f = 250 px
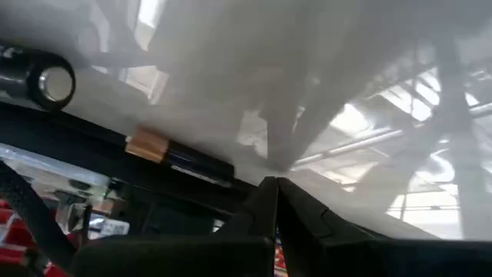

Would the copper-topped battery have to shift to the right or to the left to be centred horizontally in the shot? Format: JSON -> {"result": "right"}
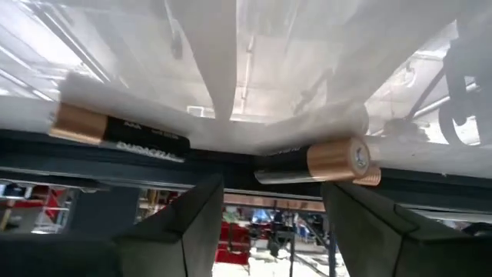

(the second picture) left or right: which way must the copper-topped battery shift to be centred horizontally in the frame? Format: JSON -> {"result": "left"}
